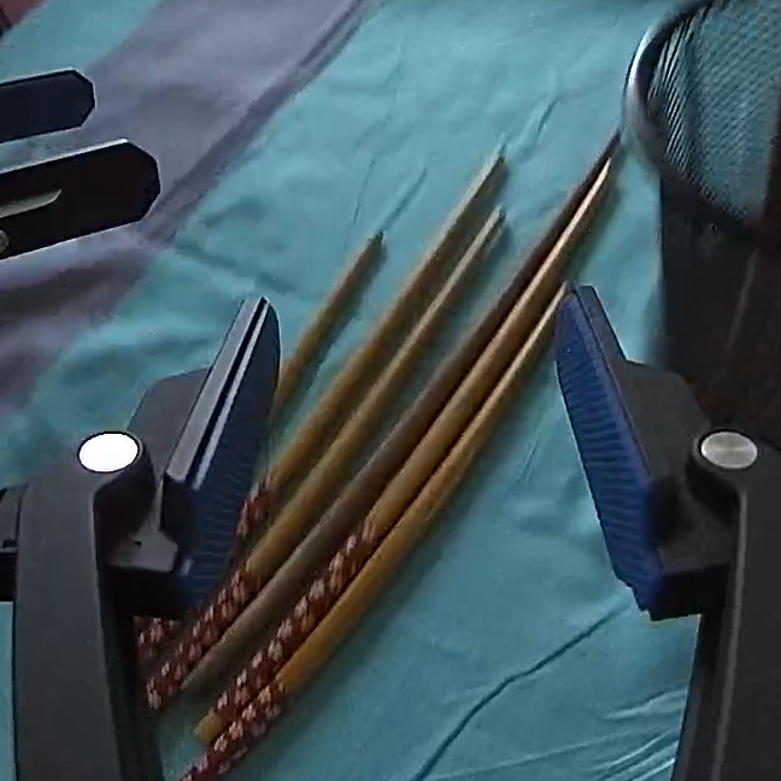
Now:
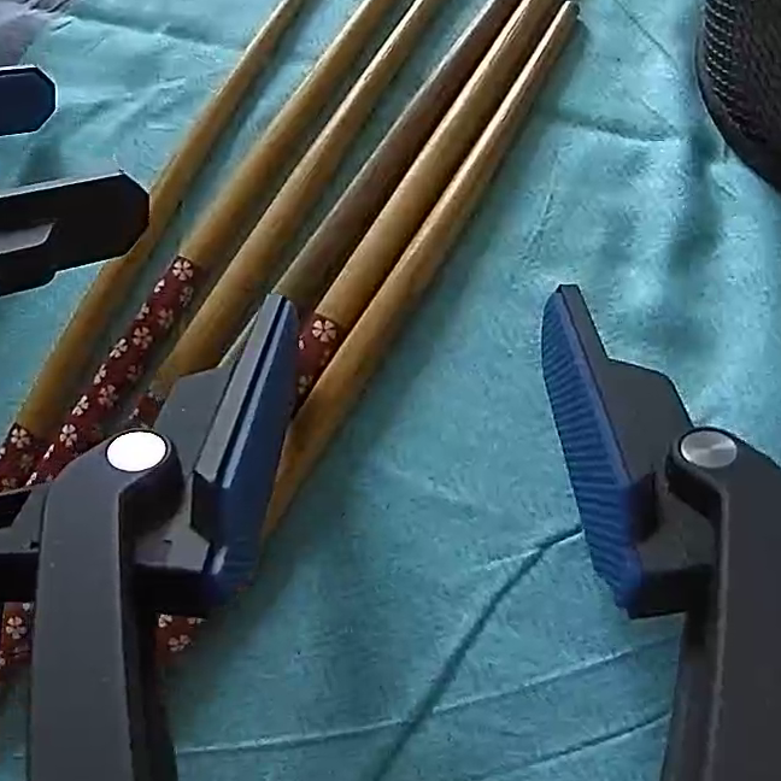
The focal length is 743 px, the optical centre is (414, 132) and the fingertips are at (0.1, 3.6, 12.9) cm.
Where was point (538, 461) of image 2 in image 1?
[508, 626]
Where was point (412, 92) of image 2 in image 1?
[445, 354]
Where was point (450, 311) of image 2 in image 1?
[455, 528]
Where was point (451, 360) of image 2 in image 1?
[454, 559]
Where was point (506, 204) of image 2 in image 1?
[504, 450]
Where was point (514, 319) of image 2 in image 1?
[502, 530]
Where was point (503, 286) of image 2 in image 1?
[497, 509]
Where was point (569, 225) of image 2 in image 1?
[547, 467]
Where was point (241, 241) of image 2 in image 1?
[310, 468]
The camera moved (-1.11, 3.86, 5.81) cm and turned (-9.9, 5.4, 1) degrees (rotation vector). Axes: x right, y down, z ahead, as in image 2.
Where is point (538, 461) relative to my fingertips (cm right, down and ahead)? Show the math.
Same point in image 1: (508, 626)
Lens distortion: too large to triangulate
Depth ≈ 11.2 cm
Right of the camera ≈ 2.0 cm
Down from the camera ≈ 5.4 cm
Offset = (right, down, depth) − fingertips = (2.0, 5.4, 11.2) − (0.1, 3.6, 12.9) = (1.9, 1.8, -1.7) cm
Is that point where the fingertips would close? maybe
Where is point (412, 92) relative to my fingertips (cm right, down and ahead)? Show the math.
Same point in image 1: (445, 354)
Lens distortion: too large to triangulate
Depth ≈ 16.8 cm
Right of the camera = (x − centre x) × depth ÷ focal length = (412 − 414) × 16.8 ÷ 743 = 0.0 cm
Down from the camera = (y − centre y) × depth ÷ focal length = (92 − 132) × 16.8 ÷ 743 = -0.9 cm
Offset = (right, down, depth) − fingertips = (0.0, -0.9, 16.8) − (0.1, 3.6, 12.9) = (-0.1, -4.5, 3.9) cm
Is that point where the fingertips would close? no
